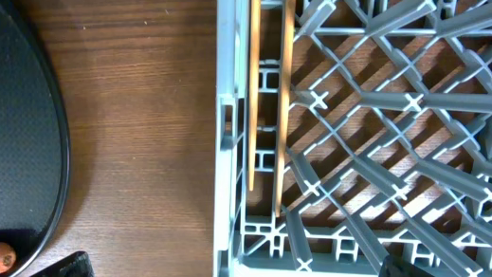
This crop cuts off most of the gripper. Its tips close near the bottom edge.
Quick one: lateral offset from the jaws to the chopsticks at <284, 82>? Right: 41mm
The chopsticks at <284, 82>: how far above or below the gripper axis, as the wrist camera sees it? Up: 24mm
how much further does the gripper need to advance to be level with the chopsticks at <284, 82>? 175mm
